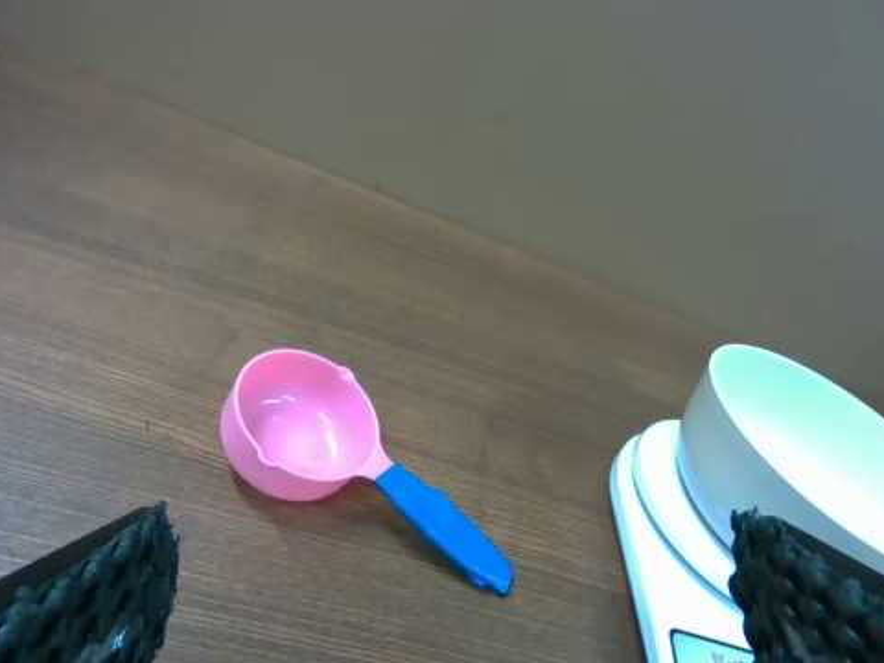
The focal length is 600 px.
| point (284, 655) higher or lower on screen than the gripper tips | Lower |
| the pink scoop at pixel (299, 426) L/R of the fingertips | Left |
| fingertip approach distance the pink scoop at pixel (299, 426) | 180 mm |
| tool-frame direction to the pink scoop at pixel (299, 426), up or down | Down |
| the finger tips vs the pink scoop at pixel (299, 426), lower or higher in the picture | Lower |
